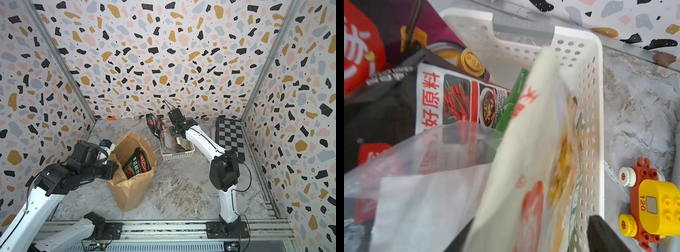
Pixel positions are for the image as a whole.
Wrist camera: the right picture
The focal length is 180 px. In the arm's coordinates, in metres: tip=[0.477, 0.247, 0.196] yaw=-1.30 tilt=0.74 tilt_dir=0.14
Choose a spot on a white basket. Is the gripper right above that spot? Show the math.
White basket: at (586, 103)
Going straight down, the gripper lands at: (523, 193)
Error right in the image ≈ 0.083 m
Error up in the image ≈ 0.116 m
Image right, in the arm's axes = (cos(yaw), sin(yaw)) = (cos(-1.30), sin(-1.30)) = (0.267, -0.964)
Image up, in the arm's axes = (-sin(yaw), cos(yaw)) = (0.964, 0.267)
Move = error right × image right + error up × image up = 0.083 × (0.267, -0.964) + 0.116 × (0.964, 0.267) = (0.134, -0.049) m
New position = tip + move = (0.477, 0.247) + (0.134, -0.049) = (0.611, 0.198) m
Distance to move = √(0.134² + (-0.049)²) = 0.143 m
Lined up (within 0.02 m)? 0.143 ≥ 0.02, so no
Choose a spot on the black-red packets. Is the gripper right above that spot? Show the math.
Black-red packets: at (377, 114)
Going straight down, the gripper lands at: (523, 193)
Error right in the image ≈ -0.098 m
Error up in the image ≈ 0.057 m
Image right, in the arm's axes = (cos(yaw), sin(yaw)) = (cos(-1.30), sin(-1.30)) = (0.267, -0.964)
Image up, in the arm's axes = (-sin(yaw), cos(yaw)) = (0.964, 0.267)
Move = error right × image right + error up × image up = -0.098 × (0.267, -0.964) + 0.057 × (0.964, 0.267) = (0.029, 0.110) m
New position = tip + move = (0.477, 0.247) + (0.029, 0.110) = (0.506, 0.357) m
Distance to move = √(0.029² + 0.110²) = 0.114 m
Lined up (within 0.02 m)? 0.114 ≥ 0.02, so no
